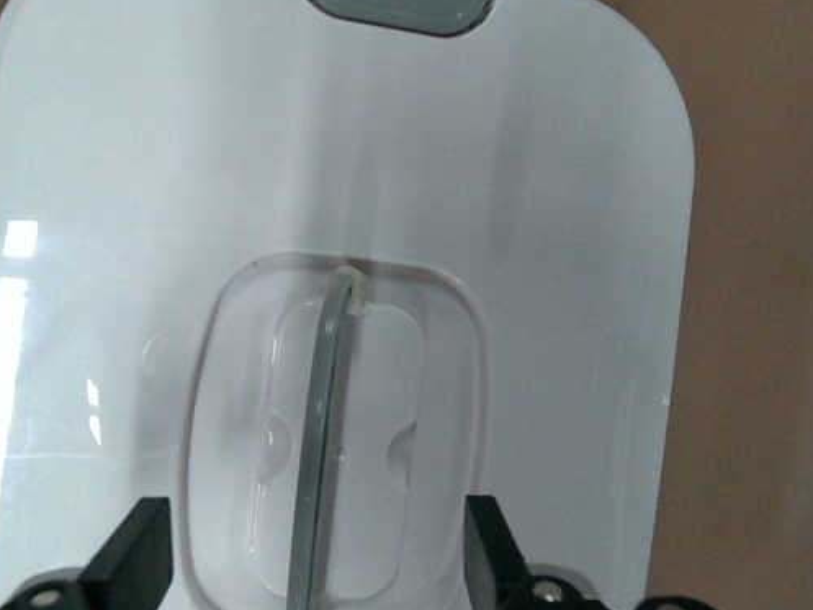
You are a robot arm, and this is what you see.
> If the robot's rightward approach in the camera view was meant to end in line with the lid @ (90, 159), which error did it make, stopped short or overshot?
overshot
> Which side of the recessed handle @ (327, 455), right or left as the camera sees it, would you poke so that it slides closer to the lid @ (90, 159)?
right
